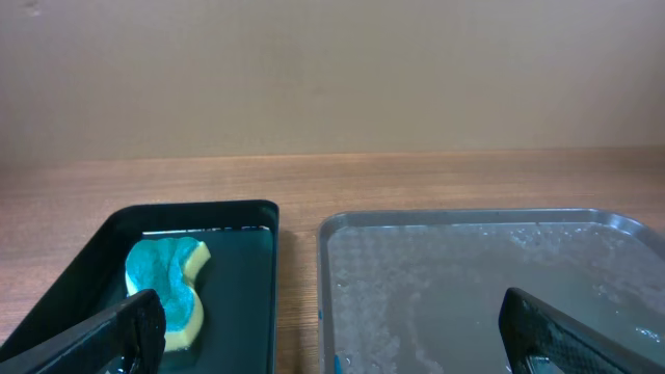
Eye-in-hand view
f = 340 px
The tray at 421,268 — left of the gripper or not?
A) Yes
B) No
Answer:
B)
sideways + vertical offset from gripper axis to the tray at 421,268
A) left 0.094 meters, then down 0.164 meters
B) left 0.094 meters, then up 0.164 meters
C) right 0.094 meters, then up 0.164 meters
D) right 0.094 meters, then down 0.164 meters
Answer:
D)
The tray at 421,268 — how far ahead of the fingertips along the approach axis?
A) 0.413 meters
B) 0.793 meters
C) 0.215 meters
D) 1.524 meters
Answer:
C)
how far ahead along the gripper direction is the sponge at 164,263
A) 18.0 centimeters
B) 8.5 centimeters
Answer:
A)
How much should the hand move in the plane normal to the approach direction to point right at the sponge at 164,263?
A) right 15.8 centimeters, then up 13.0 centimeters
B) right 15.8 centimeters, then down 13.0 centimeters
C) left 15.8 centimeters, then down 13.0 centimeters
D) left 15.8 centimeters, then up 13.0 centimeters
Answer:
C)
